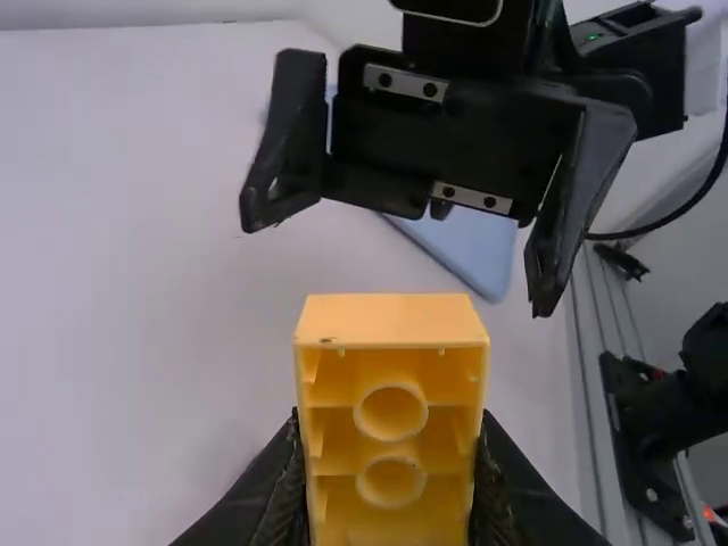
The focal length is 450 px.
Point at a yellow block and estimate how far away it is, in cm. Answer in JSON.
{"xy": [393, 364], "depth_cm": 7.4}
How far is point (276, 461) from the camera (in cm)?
7.1
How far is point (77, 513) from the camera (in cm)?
20.3
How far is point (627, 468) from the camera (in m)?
0.424
